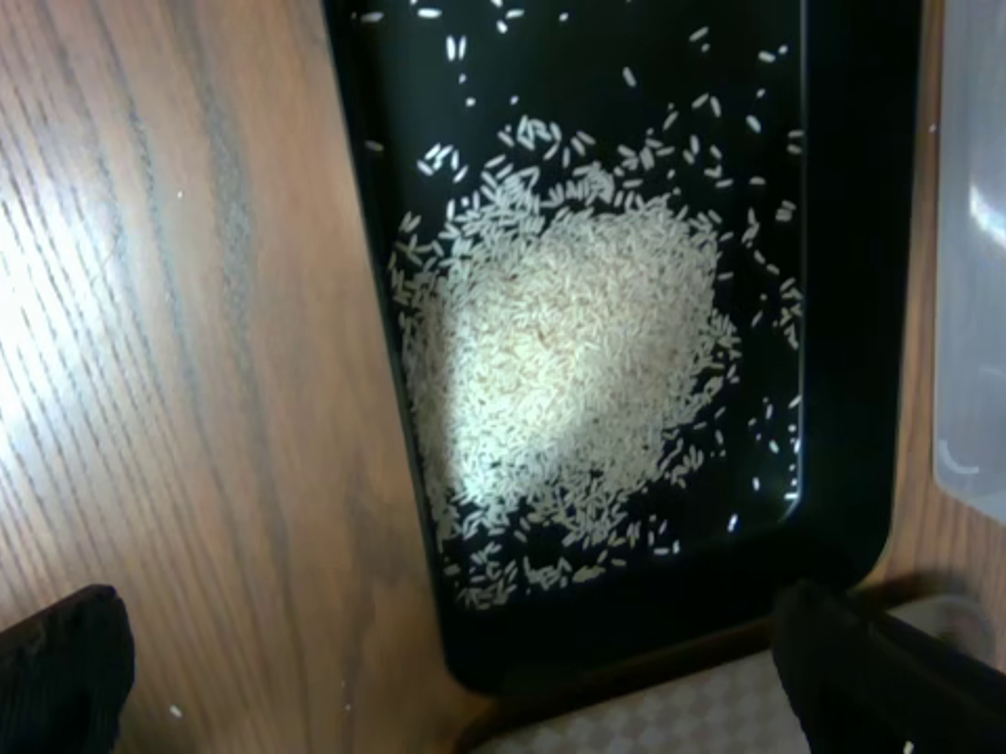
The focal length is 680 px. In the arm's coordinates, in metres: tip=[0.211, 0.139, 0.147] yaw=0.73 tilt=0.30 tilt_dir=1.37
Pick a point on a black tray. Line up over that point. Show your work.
Black tray: pixel (518, 646)
Where the gripper would land: (336, 354)
Gap right in the image: about 0.069 m
Gap up in the image: about -0.124 m
Image right, in the arm's axes = (cos(yaw), sin(yaw)) = (cos(0.73), sin(0.73)) = (0.745, 0.667)
Image up, in the arm's axes = (-sin(yaw), cos(yaw)) = (-0.667, 0.745)
Move = gap right * image right + gap up * image up = 0.069 * (0.745, 0.667) + (-0.124) * (-0.667, 0.745) = (0.134, -0.046) m
Target = tip + move = (0.211, 0.139) + (0.134, -0.046) = (0.345, 0.093) m
Length of the move = sqrt(0.134^2 + (-0.046)^2) = 0.142 m
Lined up before moving (within 0.02 m)? 0.142 >= 0.02, so no
